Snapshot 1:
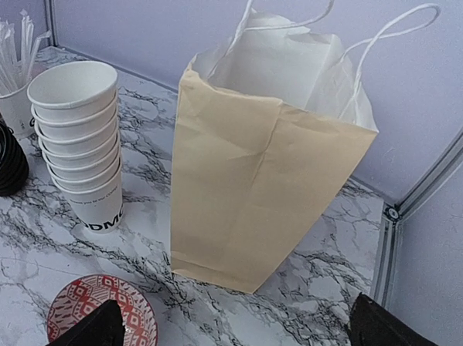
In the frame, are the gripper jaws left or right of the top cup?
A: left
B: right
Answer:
B
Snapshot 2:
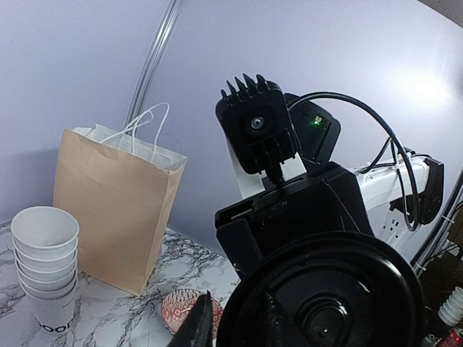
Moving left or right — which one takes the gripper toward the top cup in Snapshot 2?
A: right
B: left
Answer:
B
